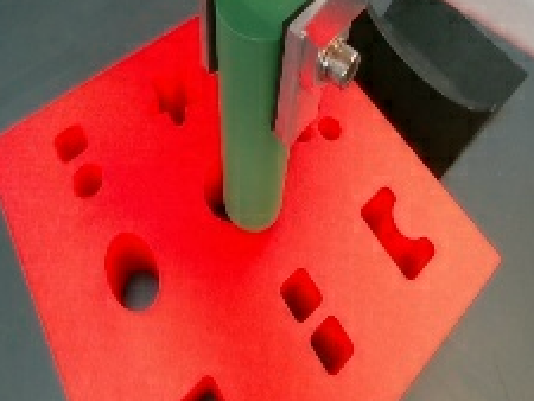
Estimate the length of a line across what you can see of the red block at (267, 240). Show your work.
Actual size ≈ 22.8 cm
Opposite edges: (58, 369), (412, 151)
Apparent size = sqrt((412 - 58)^2 + (369 - 151)^2) = 416 px
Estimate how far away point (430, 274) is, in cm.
21.1
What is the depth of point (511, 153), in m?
0.310
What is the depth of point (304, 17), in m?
0.108
